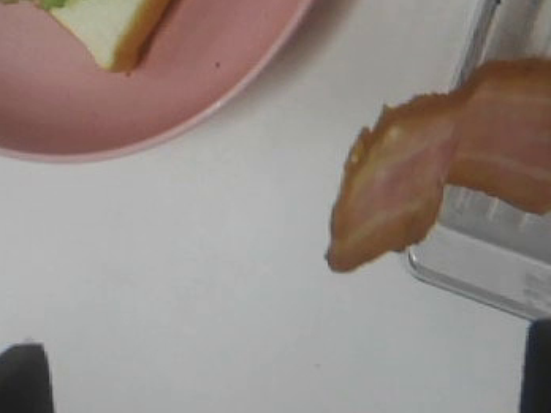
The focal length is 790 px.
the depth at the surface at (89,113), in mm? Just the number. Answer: 284
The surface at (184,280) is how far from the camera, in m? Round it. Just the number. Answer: 0.30
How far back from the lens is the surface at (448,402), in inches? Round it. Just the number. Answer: 11
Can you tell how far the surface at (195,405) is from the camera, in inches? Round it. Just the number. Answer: 12
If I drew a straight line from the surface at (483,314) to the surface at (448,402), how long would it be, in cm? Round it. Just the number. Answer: 3
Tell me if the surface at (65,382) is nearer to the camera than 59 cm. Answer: Yes
